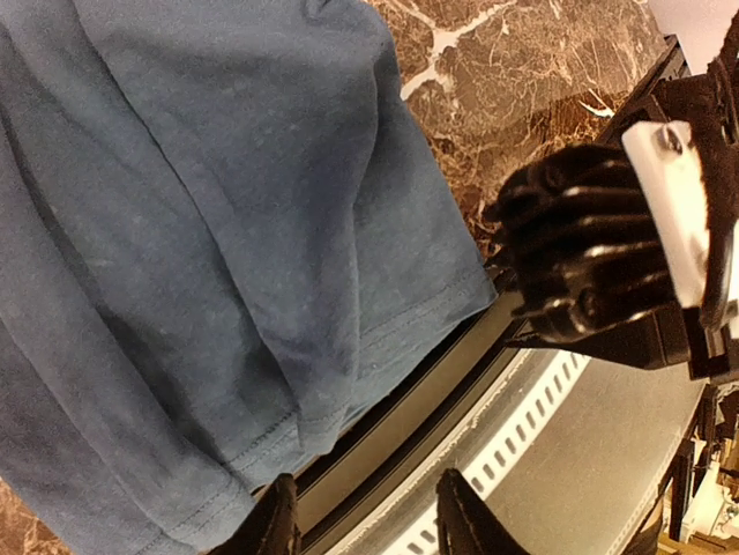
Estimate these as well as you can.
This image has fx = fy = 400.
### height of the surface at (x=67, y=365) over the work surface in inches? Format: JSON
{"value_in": 0.6}

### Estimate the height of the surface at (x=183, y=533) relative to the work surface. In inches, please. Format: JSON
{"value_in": 0.8}

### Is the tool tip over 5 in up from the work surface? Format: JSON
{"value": false}

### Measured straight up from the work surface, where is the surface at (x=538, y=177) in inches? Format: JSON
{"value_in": 4.3}

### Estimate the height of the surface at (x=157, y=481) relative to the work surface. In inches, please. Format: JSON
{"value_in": 0.7}

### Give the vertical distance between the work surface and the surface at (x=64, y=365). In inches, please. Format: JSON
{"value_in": 0.6}

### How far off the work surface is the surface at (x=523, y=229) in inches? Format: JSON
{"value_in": 4.1}

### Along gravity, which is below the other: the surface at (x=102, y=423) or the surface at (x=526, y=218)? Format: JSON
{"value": "surface at (x=102, y=423)"}

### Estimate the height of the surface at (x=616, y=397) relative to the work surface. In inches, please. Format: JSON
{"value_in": 0.0}

